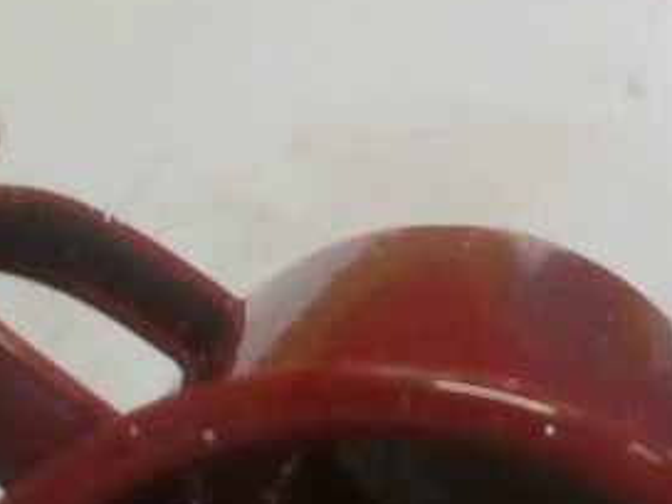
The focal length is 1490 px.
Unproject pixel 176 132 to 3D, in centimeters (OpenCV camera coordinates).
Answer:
(-6.5, -4.9, 63.2)

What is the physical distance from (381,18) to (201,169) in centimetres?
10.1

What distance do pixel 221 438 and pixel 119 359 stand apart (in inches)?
18.06

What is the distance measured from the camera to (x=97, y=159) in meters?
0.635

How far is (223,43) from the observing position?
0.652 metres

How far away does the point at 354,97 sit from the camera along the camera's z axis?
0.620 meters

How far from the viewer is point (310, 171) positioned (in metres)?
0.606

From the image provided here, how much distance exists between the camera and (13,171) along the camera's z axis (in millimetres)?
641

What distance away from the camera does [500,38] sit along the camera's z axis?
2.030ft

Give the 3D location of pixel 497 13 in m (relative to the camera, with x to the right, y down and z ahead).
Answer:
(0.068, -0.100, 0.626)

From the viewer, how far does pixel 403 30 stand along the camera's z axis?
63.3 centimetres

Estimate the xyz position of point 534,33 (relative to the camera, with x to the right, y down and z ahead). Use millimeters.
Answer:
(82, -90, 616)

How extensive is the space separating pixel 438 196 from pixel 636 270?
8.6cm

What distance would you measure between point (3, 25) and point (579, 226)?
11.13 inches

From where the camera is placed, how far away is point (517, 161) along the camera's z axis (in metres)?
0.584

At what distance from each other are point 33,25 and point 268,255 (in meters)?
0.174

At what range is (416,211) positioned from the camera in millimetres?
583
